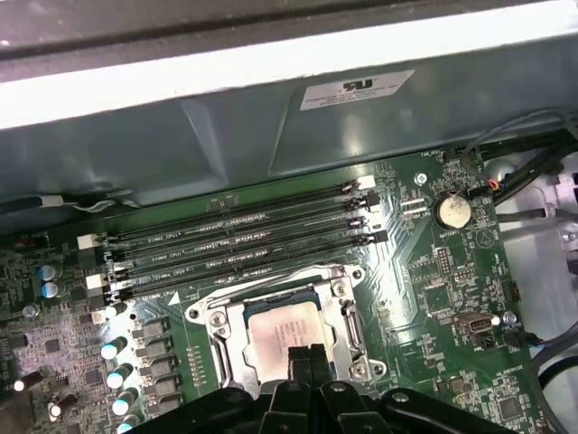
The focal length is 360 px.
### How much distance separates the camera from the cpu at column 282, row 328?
19.3 cm or so.

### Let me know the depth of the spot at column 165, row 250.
Roughly 19.6 cm from the viewpoint.

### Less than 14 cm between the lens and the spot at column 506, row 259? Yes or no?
No

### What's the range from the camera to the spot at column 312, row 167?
Approximately 20.1 cm.

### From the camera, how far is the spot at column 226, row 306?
The depth is 19.5 cm.

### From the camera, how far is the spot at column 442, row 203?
The camera is 21.1 cm from the spot at column 442, row 203.

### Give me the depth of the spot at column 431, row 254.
About 21.4 cm.

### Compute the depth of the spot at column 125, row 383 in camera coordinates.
Roughly 18.9 cm from the viewpoint.

